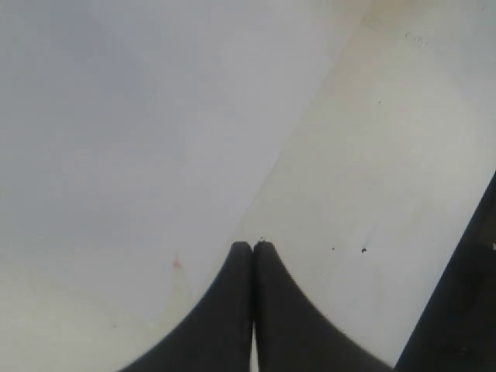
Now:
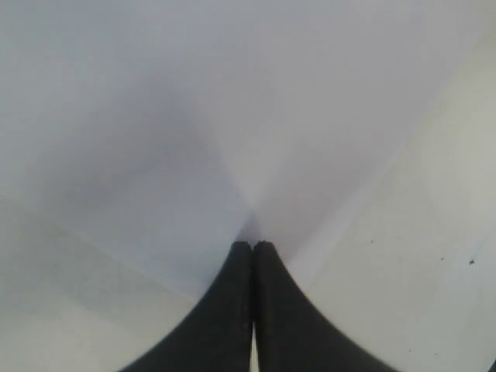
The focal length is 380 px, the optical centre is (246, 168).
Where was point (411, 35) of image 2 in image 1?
[269, 74]
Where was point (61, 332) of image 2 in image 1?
out of view
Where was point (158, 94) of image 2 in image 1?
[57, 136]
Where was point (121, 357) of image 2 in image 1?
[44, 344]
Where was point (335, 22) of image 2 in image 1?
[201, 71]
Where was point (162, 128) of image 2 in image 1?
[62, 161]
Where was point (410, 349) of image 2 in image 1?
hidden
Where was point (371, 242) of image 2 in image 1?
[262, 238]
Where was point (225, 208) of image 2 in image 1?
[123, 218]
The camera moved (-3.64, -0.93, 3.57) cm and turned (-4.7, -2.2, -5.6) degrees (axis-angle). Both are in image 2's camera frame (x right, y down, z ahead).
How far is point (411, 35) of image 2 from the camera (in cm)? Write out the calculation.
Same point in image 1: (269, 74)
Lens distortion: small
Corrected for the turn = (269, 74) rotated by (4.7, 2.2, 5.6) degrees = (295, 43)
Shift in x = 295 - 411 = -116 px
Pixels from centre = 295 - 246 = 49 px
Depth = (focal length * move right - pixels from centre * move ahead) / shift = (380 * (-3.64) - 49 * 3.57) / (-116) = (-1383.2 - 174.93) / (-116) = -1558.13 / (-116) = 13.4 cm
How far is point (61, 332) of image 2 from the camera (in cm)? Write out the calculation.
Same point in image 1: out of view, so can't triangulate
Depth by eye ~ 10.1 cm
